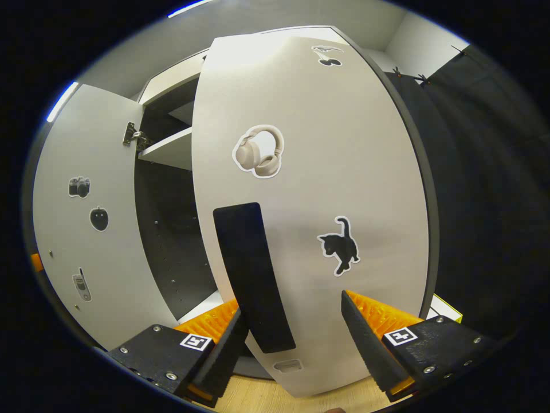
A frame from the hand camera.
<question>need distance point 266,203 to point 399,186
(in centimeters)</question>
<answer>13.0cm</answer>
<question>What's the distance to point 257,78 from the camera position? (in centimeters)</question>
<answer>16.2cm</answer>
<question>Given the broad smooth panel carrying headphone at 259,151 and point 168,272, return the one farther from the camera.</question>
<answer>Point 168,272</answer>
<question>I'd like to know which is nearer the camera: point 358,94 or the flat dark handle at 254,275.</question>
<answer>The flat dark handle at 254,275</answer>
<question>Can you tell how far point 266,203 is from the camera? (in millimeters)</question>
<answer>156mm</answer>
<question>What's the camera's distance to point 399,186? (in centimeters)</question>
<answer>14.8cm</answer>
